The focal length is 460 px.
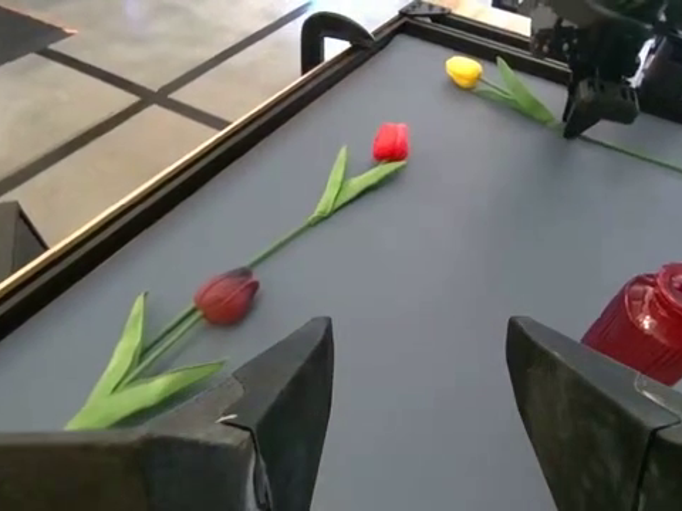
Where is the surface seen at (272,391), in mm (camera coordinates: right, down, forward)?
(-10, 20, 70)

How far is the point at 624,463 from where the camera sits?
0.060 meters

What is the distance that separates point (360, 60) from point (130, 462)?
0.634 metres

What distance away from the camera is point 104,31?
236.3cm

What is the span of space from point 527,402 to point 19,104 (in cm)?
235.5

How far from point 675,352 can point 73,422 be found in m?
0.346

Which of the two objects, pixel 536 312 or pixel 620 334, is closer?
pixel 620 334

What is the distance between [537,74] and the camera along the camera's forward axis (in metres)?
0.613

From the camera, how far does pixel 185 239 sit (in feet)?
1.326

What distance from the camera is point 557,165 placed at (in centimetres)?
48.4

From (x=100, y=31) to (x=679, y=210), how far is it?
2.668 meters

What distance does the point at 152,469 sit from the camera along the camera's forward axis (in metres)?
0.039

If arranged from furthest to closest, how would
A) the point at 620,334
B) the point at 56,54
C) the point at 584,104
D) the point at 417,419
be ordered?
the point at 56,54 → the point at 584,104 → the point at 417,419 → the point at 620,334

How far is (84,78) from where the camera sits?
2085mm

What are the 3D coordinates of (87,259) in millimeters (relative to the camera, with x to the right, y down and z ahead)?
(-200, 3, 380)

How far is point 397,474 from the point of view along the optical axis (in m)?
0.280

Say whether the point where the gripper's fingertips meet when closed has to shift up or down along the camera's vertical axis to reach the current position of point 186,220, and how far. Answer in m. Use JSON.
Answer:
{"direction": "up", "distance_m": 0.051}

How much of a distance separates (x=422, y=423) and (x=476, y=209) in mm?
220

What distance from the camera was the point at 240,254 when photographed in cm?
39.5

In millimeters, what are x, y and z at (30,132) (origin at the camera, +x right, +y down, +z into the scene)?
(-1165, -463, 1825)

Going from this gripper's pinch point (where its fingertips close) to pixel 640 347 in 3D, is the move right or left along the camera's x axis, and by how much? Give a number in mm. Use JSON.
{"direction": "right", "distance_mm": 136}

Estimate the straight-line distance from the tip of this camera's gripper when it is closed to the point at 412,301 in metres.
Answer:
0.260

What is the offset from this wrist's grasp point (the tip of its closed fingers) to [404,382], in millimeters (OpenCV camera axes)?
(26, 69, 211)

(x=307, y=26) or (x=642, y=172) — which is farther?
(x=307, y=26)

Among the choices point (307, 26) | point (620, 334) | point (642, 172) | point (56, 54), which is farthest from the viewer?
point (56, 54)

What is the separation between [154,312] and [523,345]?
0.317 metres

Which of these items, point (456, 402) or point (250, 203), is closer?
point (456, 402)
